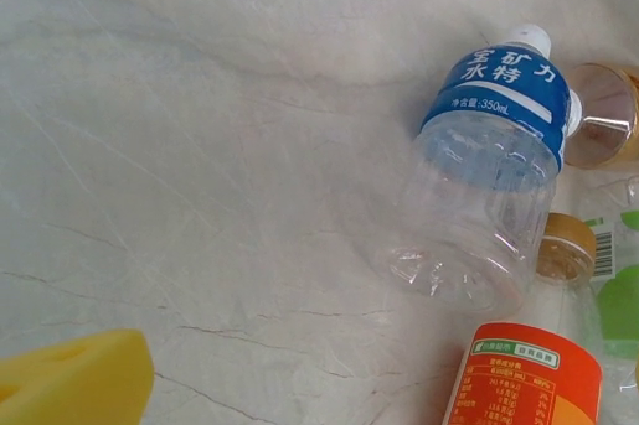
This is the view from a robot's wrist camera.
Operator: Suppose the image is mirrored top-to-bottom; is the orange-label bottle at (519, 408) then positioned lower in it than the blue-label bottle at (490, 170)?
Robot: no
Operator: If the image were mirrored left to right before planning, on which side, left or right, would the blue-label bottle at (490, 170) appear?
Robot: left
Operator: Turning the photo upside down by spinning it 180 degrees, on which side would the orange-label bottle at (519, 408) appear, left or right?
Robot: left
